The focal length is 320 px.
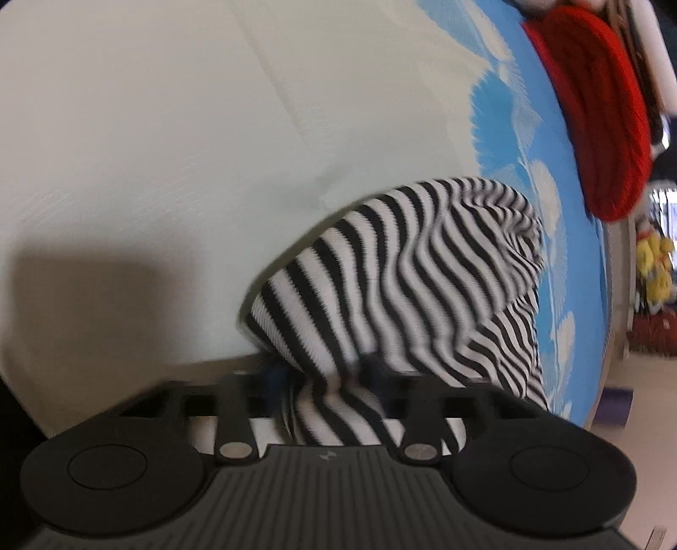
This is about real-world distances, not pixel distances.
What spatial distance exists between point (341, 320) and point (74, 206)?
141 mm

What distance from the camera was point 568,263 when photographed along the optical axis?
51.0 cm

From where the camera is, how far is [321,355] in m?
0.143

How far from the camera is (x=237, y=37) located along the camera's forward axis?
5.53 inches

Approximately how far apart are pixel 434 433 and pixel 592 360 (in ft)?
3.870

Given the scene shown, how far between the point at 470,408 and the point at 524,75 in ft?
2.015

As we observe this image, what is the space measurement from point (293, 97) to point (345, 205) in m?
0.076

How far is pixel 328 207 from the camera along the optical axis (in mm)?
183

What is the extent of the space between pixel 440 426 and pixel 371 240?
11.1 cm

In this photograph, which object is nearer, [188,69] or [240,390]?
[240,390]

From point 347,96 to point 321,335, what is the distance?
0.518ft

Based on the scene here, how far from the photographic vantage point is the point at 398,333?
6.90 inches

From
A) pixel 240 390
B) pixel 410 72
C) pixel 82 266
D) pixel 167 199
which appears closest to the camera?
pixel 240 390

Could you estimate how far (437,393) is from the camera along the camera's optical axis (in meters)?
0.088

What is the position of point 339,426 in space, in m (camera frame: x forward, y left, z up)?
(0.142, -0.004, -0.068)

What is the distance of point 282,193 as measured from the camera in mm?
166

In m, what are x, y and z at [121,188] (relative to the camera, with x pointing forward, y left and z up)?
(0.120, 0.099, 0.046)

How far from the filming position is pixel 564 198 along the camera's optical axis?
1.626 ft

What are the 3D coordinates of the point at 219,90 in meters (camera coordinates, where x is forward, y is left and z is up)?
(0.141, 0.061, 0.107)

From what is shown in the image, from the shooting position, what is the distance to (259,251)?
0.527 feet

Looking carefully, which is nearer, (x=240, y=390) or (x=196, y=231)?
(x=240, y=390)

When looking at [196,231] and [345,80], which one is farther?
[345,80]

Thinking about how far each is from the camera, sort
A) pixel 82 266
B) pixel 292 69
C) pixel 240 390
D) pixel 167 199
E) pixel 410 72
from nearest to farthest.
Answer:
1. pixel 240 390
2. pixel 82 266
3. pixel 167 199
4. pixel 292 69
5. pixel 410 72
